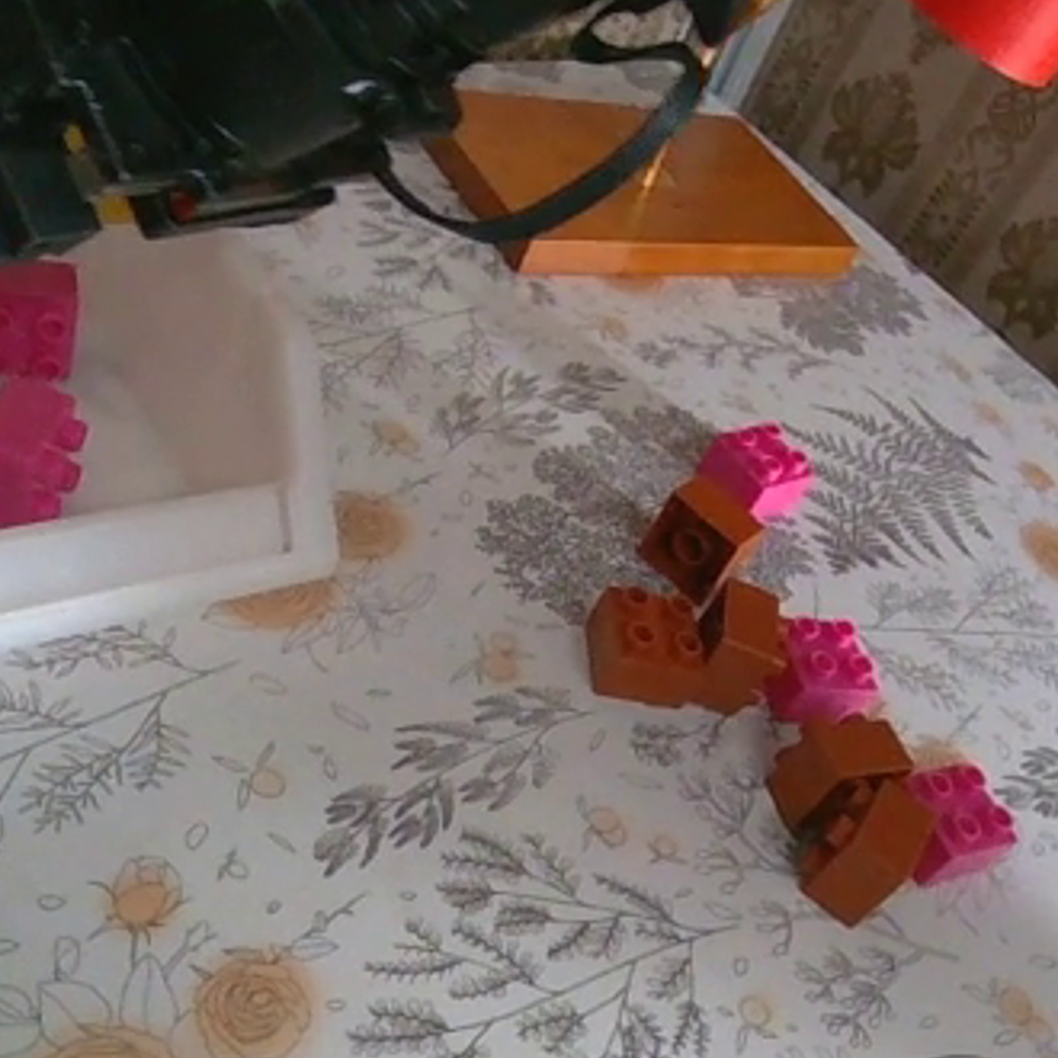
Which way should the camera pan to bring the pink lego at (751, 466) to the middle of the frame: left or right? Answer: right
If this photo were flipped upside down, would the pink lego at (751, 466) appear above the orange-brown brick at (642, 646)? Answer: no
